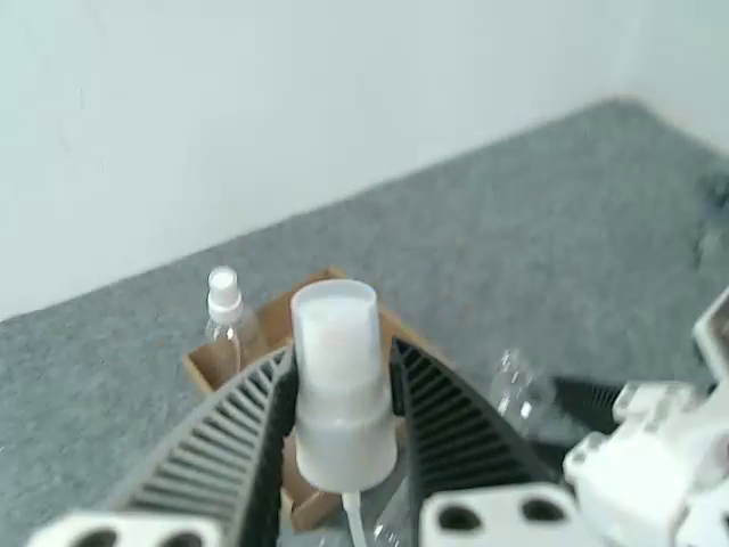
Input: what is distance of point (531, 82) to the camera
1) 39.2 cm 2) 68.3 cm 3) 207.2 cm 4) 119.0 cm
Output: 2
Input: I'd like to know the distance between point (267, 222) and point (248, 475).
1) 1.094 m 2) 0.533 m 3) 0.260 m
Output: 2
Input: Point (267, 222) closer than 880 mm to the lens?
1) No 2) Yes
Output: 2
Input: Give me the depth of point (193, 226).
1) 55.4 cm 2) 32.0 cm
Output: 1
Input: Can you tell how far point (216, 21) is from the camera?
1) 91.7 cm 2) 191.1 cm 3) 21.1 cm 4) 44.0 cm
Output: 4
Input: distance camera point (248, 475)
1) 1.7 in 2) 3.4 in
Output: 2
